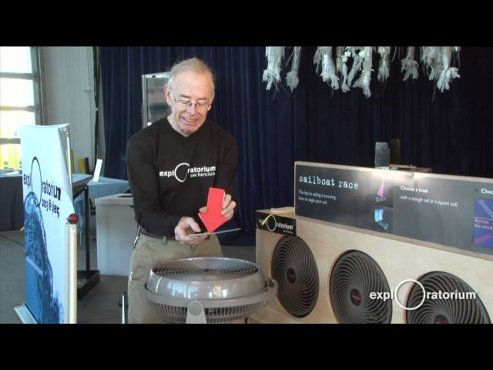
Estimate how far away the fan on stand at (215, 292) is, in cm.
148.2
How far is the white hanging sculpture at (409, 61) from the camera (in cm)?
534.8
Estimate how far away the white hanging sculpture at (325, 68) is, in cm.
468.8
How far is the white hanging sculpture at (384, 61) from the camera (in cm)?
494.7
